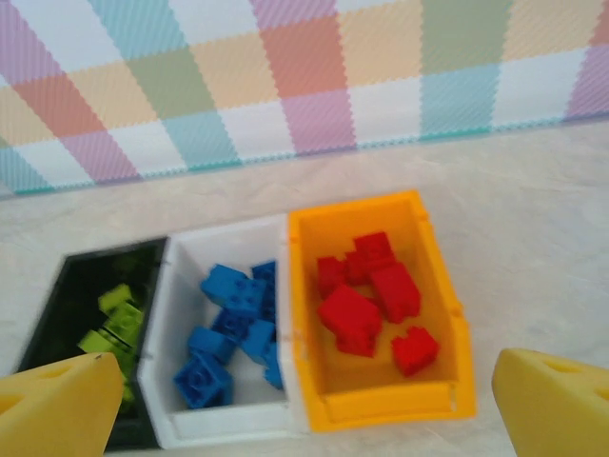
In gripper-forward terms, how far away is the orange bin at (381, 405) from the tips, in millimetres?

117 millimetres

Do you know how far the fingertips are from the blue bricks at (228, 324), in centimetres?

28.0 centimetres

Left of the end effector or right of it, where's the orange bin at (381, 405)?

right

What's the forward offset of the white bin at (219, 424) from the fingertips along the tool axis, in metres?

0.122 metres

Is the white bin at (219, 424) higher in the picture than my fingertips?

no

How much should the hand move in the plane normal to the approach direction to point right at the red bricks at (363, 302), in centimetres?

4.9 centimetres to the right, 11.4 centimetres down

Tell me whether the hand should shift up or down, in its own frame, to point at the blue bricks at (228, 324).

down

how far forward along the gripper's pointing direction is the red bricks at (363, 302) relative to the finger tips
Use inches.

7.0 inches

